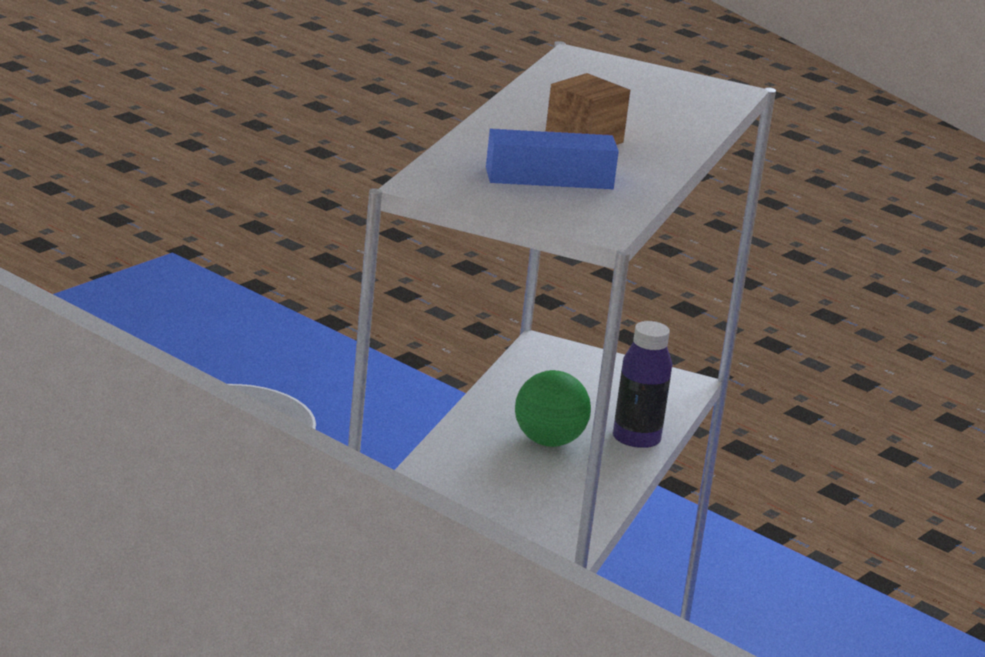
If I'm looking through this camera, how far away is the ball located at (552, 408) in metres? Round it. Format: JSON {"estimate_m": 2.0}
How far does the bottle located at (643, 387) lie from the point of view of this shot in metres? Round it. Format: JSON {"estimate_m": 2.0}
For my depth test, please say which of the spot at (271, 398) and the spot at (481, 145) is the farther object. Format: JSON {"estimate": "spot at (271, 398)"}
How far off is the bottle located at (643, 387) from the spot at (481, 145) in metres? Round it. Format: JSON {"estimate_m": 0.3}
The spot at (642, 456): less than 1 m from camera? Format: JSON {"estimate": false}
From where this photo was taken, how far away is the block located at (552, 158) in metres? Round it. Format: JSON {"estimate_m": 1.8}
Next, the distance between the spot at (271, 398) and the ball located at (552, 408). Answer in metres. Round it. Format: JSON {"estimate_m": 0.7}
